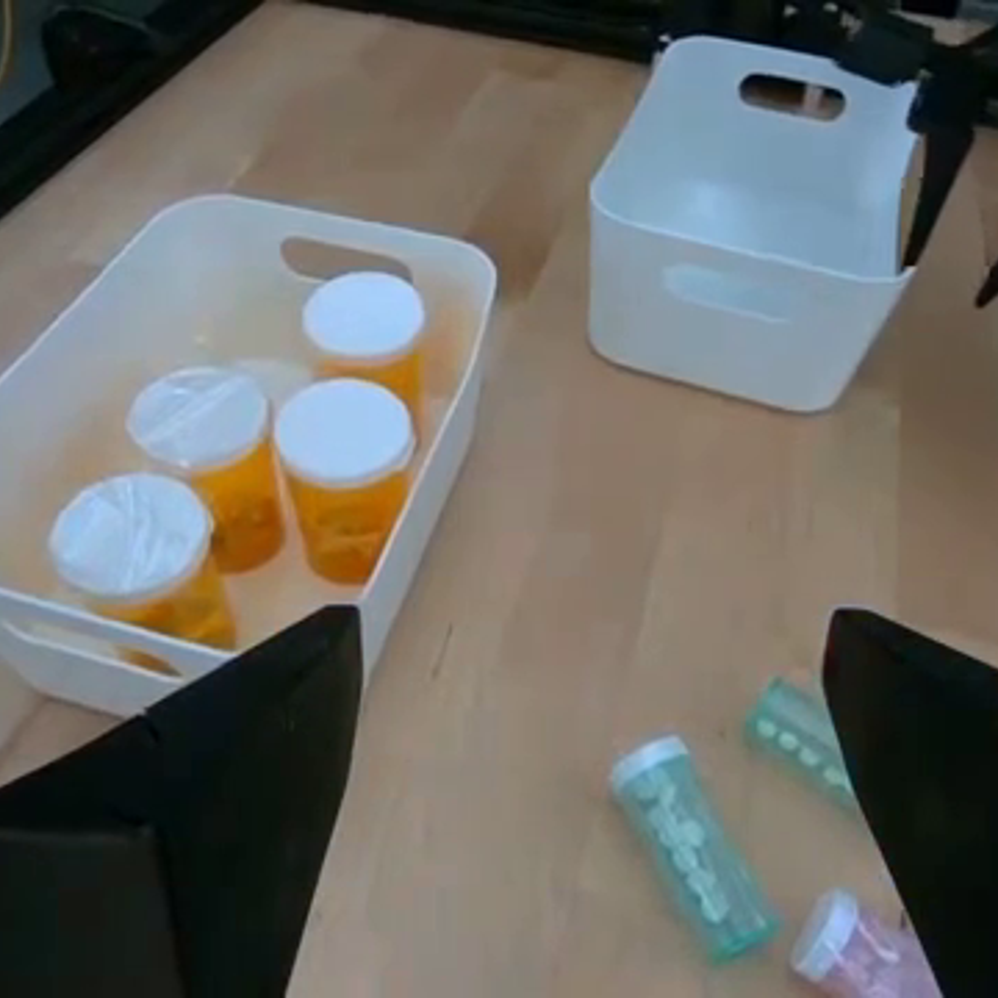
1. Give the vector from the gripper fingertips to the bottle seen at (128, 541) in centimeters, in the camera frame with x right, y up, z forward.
-12.0, 0.9, 15.0
